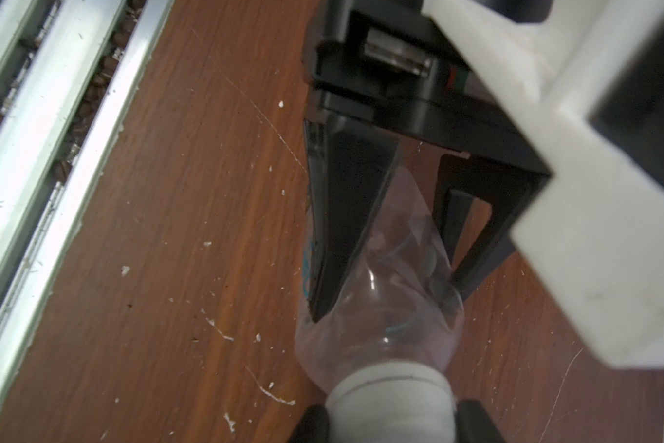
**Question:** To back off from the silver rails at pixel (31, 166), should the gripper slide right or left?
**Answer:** Right.

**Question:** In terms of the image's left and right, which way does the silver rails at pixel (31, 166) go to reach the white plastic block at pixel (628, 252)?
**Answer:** Right.

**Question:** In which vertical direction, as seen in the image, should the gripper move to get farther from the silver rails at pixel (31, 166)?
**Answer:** Down.

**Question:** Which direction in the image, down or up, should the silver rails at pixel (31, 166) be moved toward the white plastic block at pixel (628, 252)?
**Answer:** Down.

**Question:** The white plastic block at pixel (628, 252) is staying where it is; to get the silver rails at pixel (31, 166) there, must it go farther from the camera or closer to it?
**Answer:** Closer.

